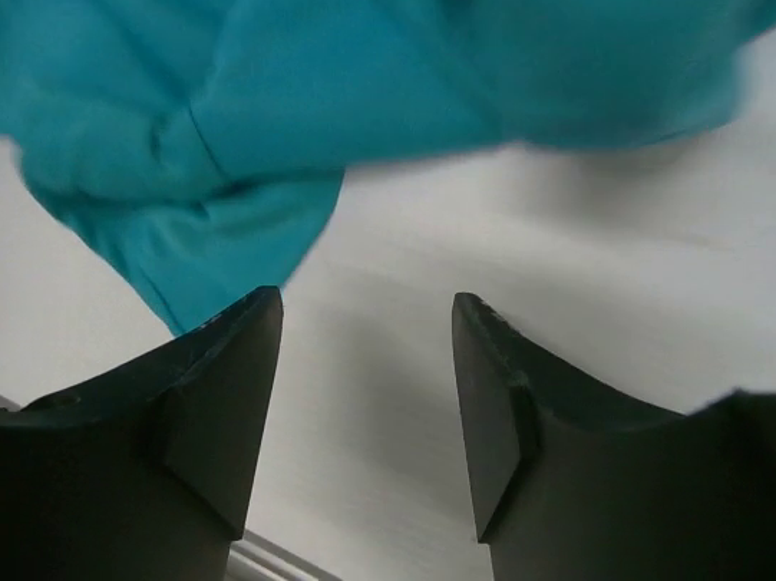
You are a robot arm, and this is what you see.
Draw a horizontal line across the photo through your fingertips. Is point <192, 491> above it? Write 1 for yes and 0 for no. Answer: 0
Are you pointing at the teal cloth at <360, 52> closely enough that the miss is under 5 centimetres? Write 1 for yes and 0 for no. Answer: 1
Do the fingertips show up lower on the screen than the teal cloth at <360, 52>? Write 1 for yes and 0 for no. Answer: 1
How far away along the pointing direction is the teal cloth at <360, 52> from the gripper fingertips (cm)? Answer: 6.6
